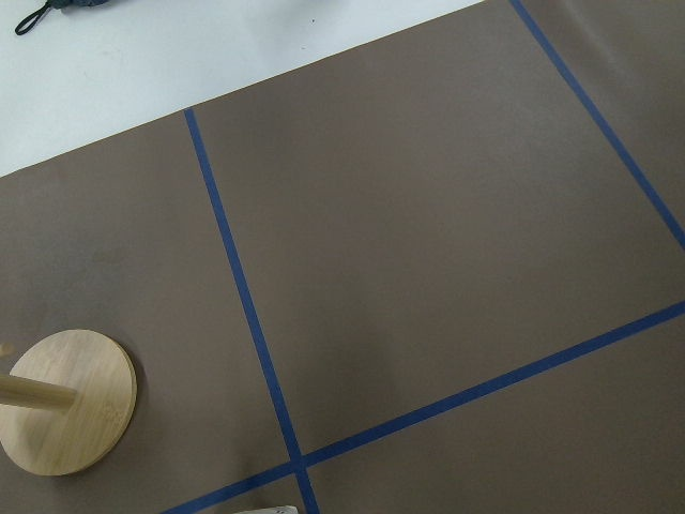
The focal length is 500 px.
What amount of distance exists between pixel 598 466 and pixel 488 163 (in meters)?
0.29

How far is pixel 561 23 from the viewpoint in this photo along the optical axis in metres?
0.56

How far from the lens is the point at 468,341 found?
44.3cm

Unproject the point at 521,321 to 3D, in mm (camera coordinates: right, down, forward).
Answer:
(160, 55, 445)

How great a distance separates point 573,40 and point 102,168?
538 mm

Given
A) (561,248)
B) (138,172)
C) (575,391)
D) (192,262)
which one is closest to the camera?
(575,391)

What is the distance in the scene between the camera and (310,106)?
1.803 ft

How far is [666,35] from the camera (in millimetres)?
538

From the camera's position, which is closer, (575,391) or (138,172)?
(575,391)

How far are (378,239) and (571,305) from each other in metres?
0.18

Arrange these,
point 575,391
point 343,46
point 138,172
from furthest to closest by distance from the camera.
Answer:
1. point 343,46
2. point 138,172
3. point 575,391

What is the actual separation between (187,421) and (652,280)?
0.43m

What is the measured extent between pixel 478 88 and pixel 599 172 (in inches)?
6.03

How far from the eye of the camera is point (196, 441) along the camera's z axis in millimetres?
434

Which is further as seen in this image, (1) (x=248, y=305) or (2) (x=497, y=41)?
(2) (x=497, y=41)

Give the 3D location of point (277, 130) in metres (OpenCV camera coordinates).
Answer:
(-0.071, -0.141, 0.543)

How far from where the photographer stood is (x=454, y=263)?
0.47m

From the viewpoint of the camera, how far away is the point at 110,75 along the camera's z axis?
2.325 feet

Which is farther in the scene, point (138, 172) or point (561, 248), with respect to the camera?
point (138, 172)

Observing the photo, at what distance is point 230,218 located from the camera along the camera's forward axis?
0.51 m

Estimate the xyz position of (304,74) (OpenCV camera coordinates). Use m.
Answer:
(-0.044, -0.211, 0.568)

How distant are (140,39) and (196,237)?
1.321 ft

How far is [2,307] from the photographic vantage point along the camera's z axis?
0.50m
